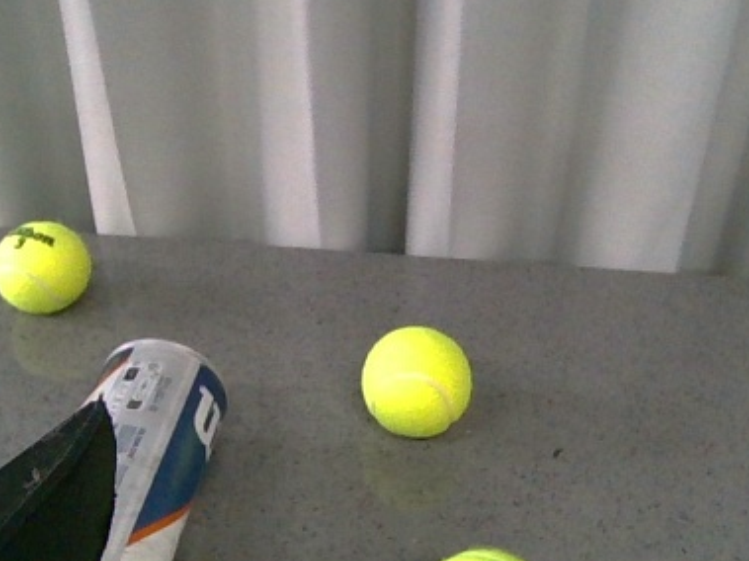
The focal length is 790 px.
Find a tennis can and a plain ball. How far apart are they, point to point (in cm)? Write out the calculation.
Tennis can: at (145, 520), depth ≈ 36.4 cm
Plain ball: at (416, 380), depth ≈ 45.5 cm
Difference across the image ≈ 14.1 cm
Depth difference = 45.5 - 36.4 = 9.1 cm
Distance = sqrt(difference across the image^2 + depth difference^2) = sqrt(14.1^2 + 9.1^2) = 16.8 cm
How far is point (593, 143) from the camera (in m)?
0.639
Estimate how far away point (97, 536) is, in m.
0.094
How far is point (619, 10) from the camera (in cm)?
57.9
